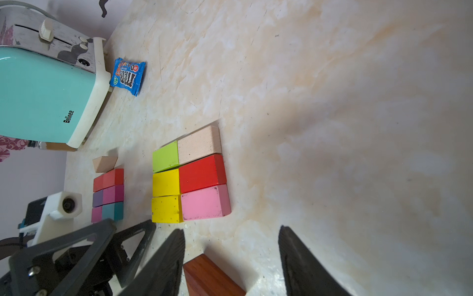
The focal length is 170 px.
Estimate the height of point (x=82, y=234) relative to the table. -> about 0.092 m
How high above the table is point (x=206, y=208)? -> about 0.015 m
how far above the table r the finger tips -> about 0.067 m
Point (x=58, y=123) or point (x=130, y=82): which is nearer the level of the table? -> point (x=130, y=82)
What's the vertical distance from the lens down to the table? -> about 0.150 m
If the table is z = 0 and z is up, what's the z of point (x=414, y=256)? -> about 0.000 m
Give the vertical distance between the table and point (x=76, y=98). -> about 0.059 m
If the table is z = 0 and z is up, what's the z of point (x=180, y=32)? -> about 0.000 m
